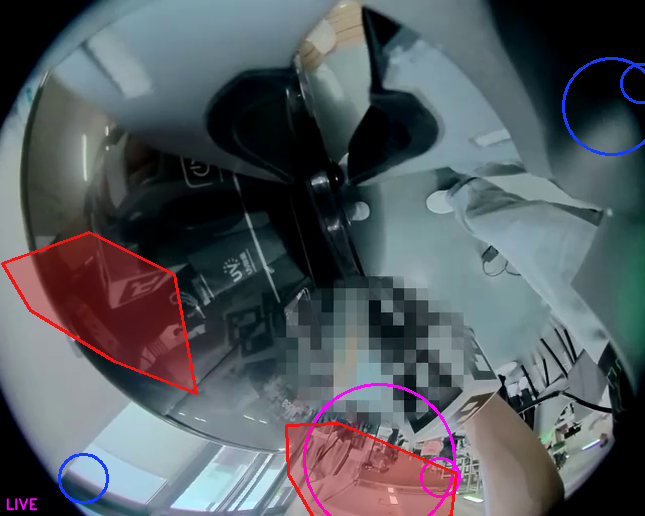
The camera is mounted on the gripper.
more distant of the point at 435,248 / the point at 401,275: point at 401,275
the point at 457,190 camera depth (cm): 53.6
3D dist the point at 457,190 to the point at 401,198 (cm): 27.5
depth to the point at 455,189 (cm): 54.2
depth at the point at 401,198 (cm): 67.9
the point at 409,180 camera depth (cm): 62.7
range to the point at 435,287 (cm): 78.0
